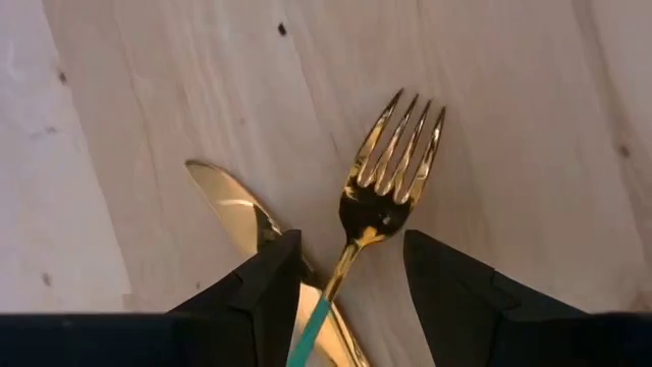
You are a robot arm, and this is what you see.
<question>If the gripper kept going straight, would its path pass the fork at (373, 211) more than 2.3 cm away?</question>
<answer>No.</answer>
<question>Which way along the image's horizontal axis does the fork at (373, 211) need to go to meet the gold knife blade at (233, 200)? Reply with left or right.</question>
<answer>Left.</answer>
